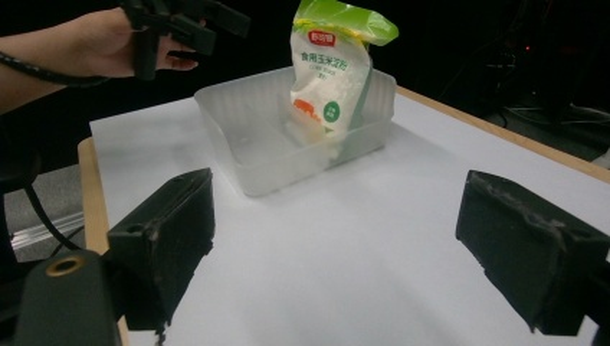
<question>So how far away from us is the surface at (206, 162) in this picture?</question>
<answer>Around 42.9 cm.</answer>
<question>If I'm looking through this camera, how far away is the bag located at (331, 65)?</question>
<answer>Around 37.9 cm.</answer>
<question>Depth difference? the bin located at (261, 144) vs. the surface at (356, 105).</question>
<answer>Around 8.3 cm.</answer>
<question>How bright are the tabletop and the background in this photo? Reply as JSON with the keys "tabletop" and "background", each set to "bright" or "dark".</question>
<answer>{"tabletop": "bright", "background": "dark"}</answer>
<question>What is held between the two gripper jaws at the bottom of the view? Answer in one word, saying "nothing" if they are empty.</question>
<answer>Nothing</answer>
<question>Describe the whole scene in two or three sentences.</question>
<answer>A white-covered table with wooden edges holds a translucent plastic bin with a green and white food packet standing in it. Two dark gripper jaws reach in from the lower left and lower right, and a person's hand with a black device is at the upper left. The background is mostly dark, with some cables visible.</answer>
